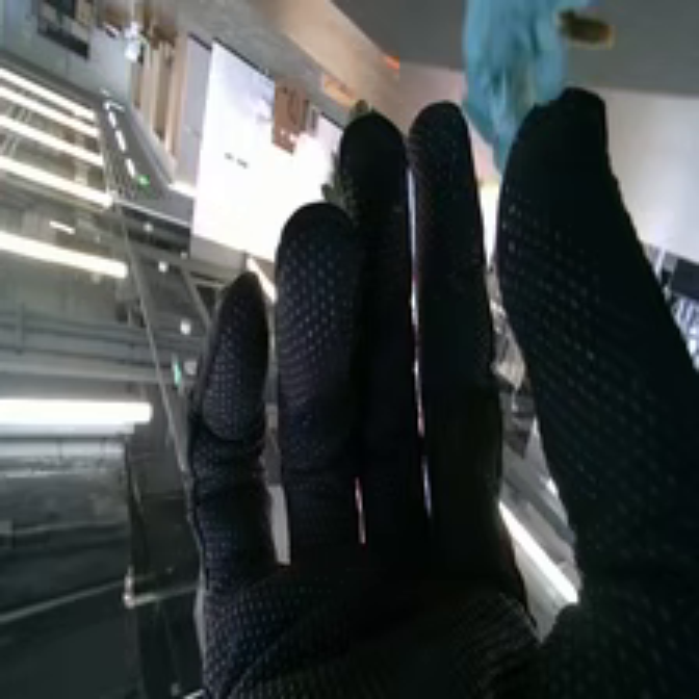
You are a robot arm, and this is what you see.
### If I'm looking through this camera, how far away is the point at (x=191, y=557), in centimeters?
The point at (x=191, y=557) sits about 259.3 cm away.

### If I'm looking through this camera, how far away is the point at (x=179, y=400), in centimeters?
The point at (x=179, y=400) sits about 347.6 cm away.

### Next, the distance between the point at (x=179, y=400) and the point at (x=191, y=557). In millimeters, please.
Somewhere around 1176 mm.

